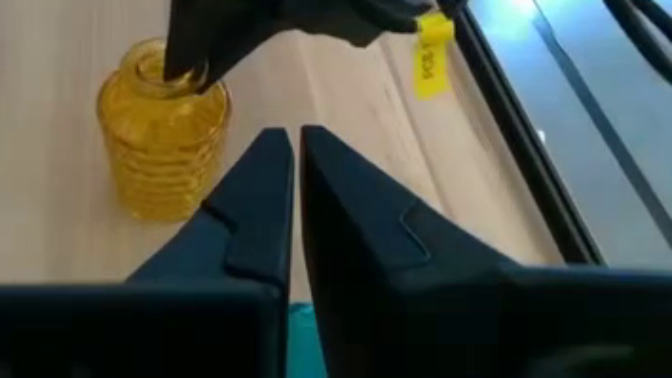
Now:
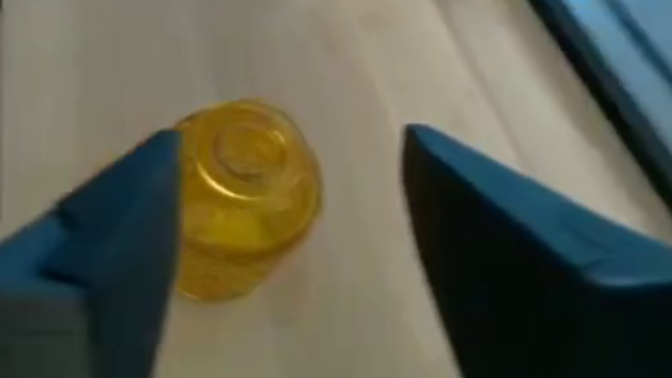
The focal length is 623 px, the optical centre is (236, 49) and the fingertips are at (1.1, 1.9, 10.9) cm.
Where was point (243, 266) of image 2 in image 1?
[168, 177]
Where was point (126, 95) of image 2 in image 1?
[97, 49]
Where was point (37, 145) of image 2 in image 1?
[19, 82]
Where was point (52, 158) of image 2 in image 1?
[31, 95]
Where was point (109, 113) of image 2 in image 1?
[82, 63]
